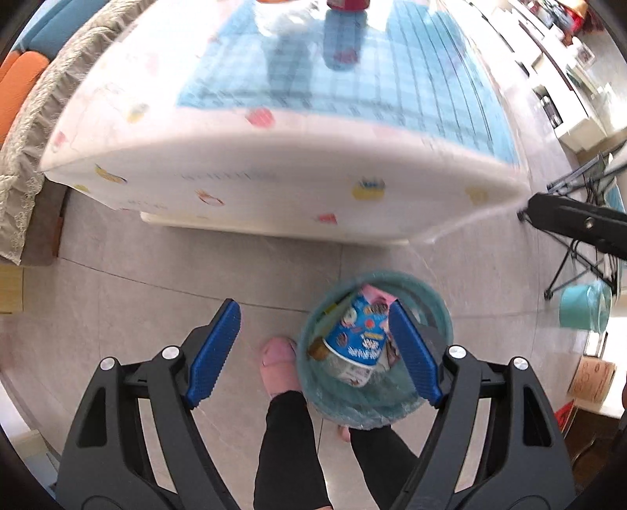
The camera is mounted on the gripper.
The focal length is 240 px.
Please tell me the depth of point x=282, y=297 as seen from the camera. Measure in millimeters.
Approx. 594 mm.

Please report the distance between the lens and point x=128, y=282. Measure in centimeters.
Approx. 58.4 cm.

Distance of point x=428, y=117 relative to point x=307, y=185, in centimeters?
Approx. 13.7 cm.

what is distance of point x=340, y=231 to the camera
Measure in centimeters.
Approx. 39.1 cm.

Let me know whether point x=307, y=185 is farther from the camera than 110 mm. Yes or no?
Yes.

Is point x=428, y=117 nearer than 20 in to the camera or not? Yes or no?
Yes.

